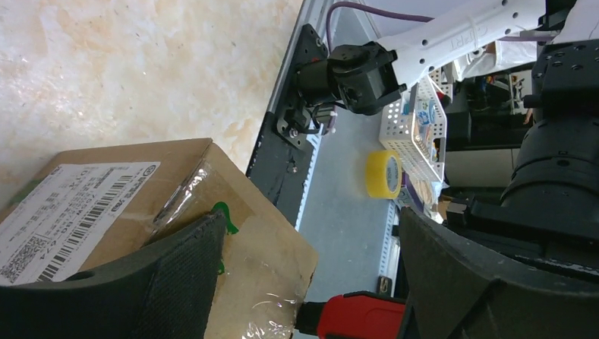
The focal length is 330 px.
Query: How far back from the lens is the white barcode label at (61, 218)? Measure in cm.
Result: That's 18.0 centimetres.
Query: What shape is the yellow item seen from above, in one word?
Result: Round
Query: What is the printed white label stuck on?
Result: The label is on the brown package.
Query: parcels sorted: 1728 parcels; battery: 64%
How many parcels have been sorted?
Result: 1728 parcels
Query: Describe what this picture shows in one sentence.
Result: A robot's wrist camera looks over a worktop with a labelled brown package, another robot arm, and a floor or lower surface with a yellow roll of tape and white baskets.
